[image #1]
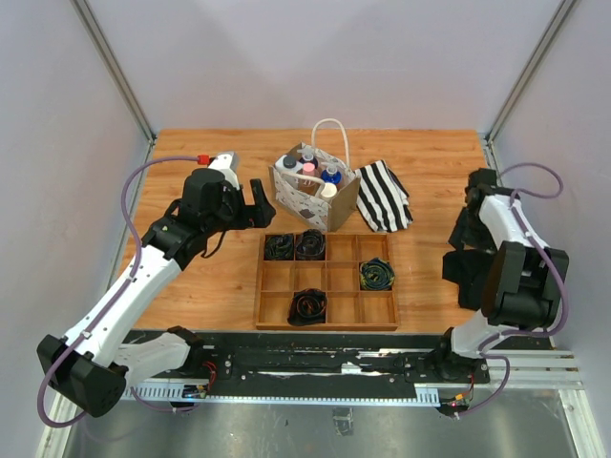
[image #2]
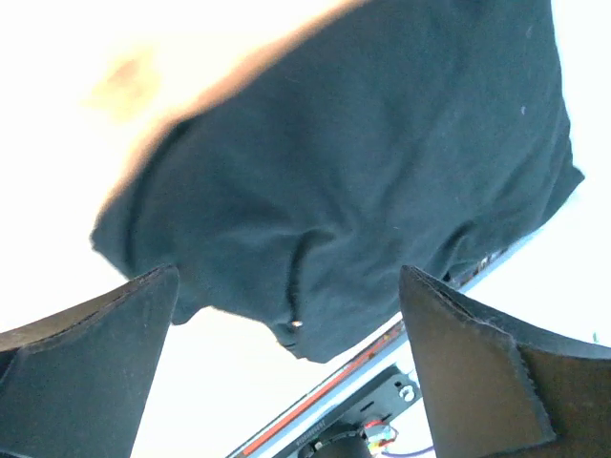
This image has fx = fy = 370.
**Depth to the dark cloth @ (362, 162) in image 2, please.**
Roughly 20.4 centimetres.

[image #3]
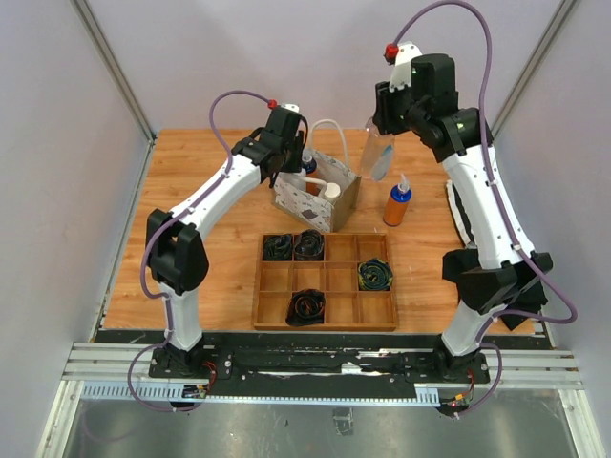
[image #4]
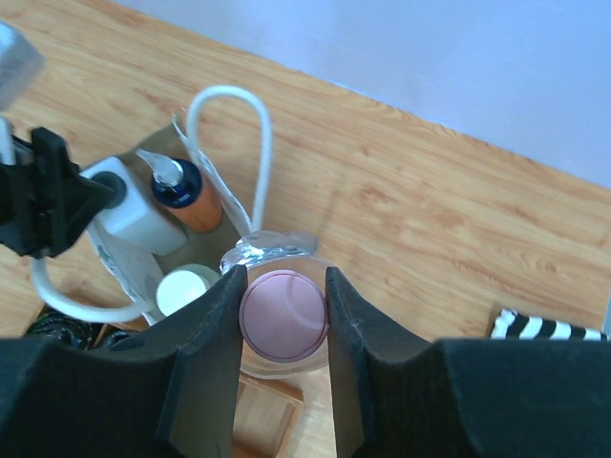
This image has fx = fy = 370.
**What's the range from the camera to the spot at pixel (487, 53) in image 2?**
Roughly 20.6 centimetres.

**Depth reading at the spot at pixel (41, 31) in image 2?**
Roughly 13.5 centimetres.

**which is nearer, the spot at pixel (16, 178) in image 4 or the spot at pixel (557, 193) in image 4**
The spot at pixel (16, 178) in image 4.

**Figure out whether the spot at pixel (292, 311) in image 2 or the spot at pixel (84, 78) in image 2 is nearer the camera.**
The spot at pixel (84, 78) in image 2.

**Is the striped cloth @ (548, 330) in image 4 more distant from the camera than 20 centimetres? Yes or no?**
Yes.

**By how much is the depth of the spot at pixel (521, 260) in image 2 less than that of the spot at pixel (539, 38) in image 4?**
5.5 centimetres.

